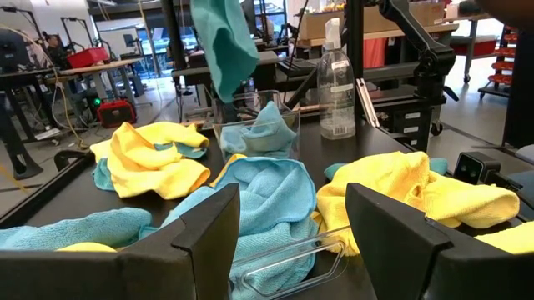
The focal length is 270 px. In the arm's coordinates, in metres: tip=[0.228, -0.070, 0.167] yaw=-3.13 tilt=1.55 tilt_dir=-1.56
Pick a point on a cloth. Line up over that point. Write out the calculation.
Cloth: at (455, 202)
Going straight down, the gripper lands: below the image
Gap right in the image ≈ 0.195 m
Gap up in the image ≈ 0.177 m
Image right, in the arm's axes = (cos(yaw), sin(yaw)) = (cos(-3.13), sin(-3.13)) = (-1.000, -0.012)
Image up, in the arm's axes = (-sin(yaw), cos(yaw)) = (0.012, -1.000)
Move = gap right * image right + gap up * image up = 0.195 * (-1.000, -0.012) + 0.177 * (0.012, -1.000) = (-0.193, -0.179) m
Goal = tip + move = (0.228, -0.070) + (-0.193, -0.179) = (0.035, -0.249) m
Distance to move = sqrt((-0.193)^2 + (-0.179)^2) = 0.263 m
Lined up already (within 0.02 m)? 0.263 >= 0.02, so no
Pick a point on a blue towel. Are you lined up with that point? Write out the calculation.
Blue towel: at (110, 227)
Going straight down, the gripper lands: below the image
Gap right in the image ≈ -0.213 m
Gap up in the image ≈ 0.170 m
Image right, in the arm's axes = (cos(yaw), sin(yaw)) = (cos(-3.13), sin(-3.13)) = (-1.000, -0.012)
Image up, in the arm's axes = (-sin(yaw), cos(yaw)) = (0.012, -1.000)
Move = gap right * image right + gap up * image up = -0.213 * (-1.000, -0.012) + 0.170 * (0.012, -1.000) = (0.215, -0.167) m
Goal = tip + move = (0.228, -0.070) + (0.215, -0.167) = (0.443, -0.237) m
Distance to move = sqrt(0.215^2 + (-0.167)^2) = 0.272 m
Lined up (within 0.02 m)? 0.272 >= 0.02, so no
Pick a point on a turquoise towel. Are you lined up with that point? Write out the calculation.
Turquoise towel: at (277, 187)
Going straight down, the gripper lands: below the image
Gap right in the image ≈ -0.011 m
Gap up in the image ≈ 0.200 m
Image right, in the arm's axes = (cos(yaw), sin(yaw)) = (cos(-3.13), sin(-3.13)) = (-1.000, -0.012)
Image up, in the arm's axes = (-sin(yaw), cos(yaw)) = (0.012, -1.000)
Move = gap right * image right + gap up * image up = -0.011 * (-1.000, -0.012) + 0.200 * (0.012, -1.000) = (0.013, -0.200) m
Goal = tip + move = (0.228, -0.070) + (0.013, -0.200) = (0.241, -0.270) m
Distance to move = sqrt(0.013^2 + (-0.200)^2) = 0.200 m
Lined up (within 0.02 m)? 0.200 >= 0.02, so no
